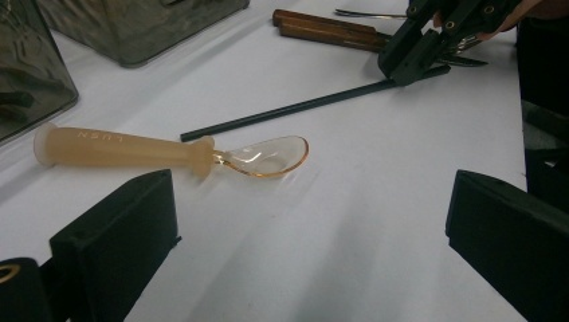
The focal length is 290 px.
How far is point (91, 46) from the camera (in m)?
0.200
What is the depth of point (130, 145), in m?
0.142
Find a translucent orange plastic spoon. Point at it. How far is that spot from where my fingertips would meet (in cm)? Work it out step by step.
Where the fingertips would meet: at (311, 177), depth ≈ 11.2 cm
Translucent orange plastic spoon: at (66, 145), depth ≈ 13.4 cm
Forward = object depth - fingertip depth = 13.4 - 11.2 = 2.2 cm
Right of the fingertips ≈ -11.2 cm
Down from the fingertips ≈ -1.4 cm
Distance = √(forward² + right² + down²) = √(2.2² + (-11.2)² + (-1.4)²) = 11.5 cm
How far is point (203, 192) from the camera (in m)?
0.144
